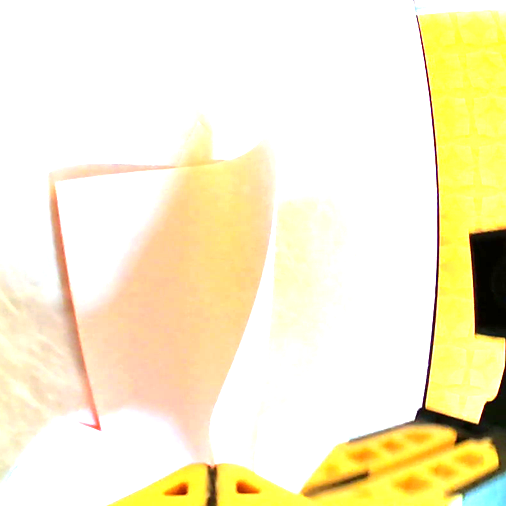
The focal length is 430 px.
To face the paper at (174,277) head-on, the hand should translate 0.000m to the right and 0.022m up.
